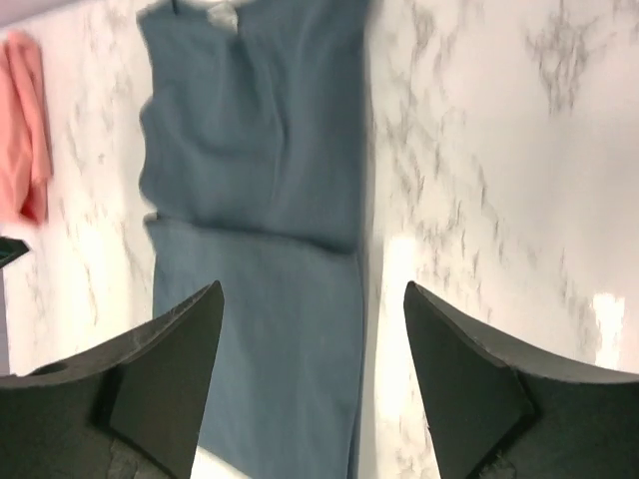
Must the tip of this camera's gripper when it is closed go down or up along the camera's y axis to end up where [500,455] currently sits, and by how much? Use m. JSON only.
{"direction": "down", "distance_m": 0.020}

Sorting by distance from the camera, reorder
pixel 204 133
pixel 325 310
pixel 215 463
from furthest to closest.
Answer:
pixel 215 463 → pixel 204 133 → pixel 325 310

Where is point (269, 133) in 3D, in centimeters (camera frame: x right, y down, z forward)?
(-3.9, -8.5, 31.0)

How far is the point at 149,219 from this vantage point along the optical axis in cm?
40.2

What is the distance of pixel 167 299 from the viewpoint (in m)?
0.383

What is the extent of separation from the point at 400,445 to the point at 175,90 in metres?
0.347

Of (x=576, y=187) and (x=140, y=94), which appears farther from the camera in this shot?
(x=140, y=94)

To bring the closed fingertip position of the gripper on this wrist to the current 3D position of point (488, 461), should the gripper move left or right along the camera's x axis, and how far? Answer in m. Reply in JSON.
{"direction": "right", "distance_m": 0.036}

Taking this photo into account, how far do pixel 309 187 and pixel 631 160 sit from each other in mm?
192

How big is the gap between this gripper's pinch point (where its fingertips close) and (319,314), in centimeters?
15.1

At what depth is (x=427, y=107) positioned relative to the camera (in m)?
0.249

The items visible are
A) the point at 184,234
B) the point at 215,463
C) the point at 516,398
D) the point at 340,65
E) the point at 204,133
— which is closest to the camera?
the point at 516,398

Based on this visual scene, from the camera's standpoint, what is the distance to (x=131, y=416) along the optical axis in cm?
7.6

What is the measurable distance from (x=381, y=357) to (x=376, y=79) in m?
0.196

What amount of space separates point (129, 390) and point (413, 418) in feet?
0.802

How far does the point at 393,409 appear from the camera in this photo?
282 mm

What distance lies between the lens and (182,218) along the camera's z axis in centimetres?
36.3

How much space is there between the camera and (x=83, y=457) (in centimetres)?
6.3

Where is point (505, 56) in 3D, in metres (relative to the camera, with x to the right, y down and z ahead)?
(0.108, -0.106, 0.223)

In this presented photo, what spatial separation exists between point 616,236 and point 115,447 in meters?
0.240

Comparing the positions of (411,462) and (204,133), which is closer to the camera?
(411,462)

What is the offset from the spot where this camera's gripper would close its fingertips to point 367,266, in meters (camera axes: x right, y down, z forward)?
(0.038, -0.002, 0.133)

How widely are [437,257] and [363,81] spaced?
131 mm

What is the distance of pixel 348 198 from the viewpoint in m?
0.281

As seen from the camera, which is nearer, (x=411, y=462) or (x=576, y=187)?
(x=576, y=187)

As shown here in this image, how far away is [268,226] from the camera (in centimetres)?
31.5

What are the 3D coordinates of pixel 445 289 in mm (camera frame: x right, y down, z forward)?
(84, 32, 254)
